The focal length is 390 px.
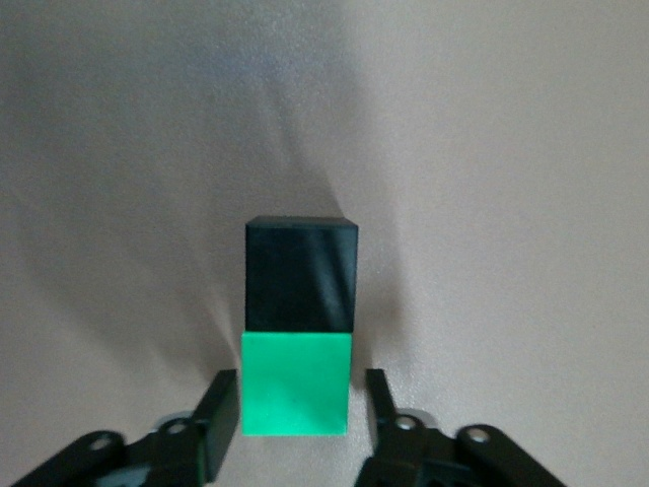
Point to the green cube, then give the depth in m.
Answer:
(295, 387), 0.119 m

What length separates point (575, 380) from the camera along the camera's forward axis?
0.551ft

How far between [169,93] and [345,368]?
118 millimetres

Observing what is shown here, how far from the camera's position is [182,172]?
0.15 m

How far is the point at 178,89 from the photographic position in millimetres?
147

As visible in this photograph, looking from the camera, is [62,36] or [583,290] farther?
[583,290]

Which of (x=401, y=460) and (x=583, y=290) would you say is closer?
(x=401, y=460)

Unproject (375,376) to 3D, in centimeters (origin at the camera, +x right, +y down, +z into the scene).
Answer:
(1.8, 5.0, 14.8)

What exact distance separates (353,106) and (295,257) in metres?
0.07

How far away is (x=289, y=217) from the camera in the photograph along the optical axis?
5.89 inches

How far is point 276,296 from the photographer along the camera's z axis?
0.12 meters

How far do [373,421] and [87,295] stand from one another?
11.7 centimetres

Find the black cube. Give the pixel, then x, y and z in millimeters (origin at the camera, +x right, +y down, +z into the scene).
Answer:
(301,273), at (-8, 8, 117)

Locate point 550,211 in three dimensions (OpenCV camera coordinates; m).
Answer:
(0.092, -0.014, 0.160)

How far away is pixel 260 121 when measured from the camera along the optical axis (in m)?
0.15

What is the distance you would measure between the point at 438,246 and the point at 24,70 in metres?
0.17

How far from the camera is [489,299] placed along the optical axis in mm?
162

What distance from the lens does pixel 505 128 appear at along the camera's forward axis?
156 mm

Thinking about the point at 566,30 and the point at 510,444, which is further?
the point at 566,30
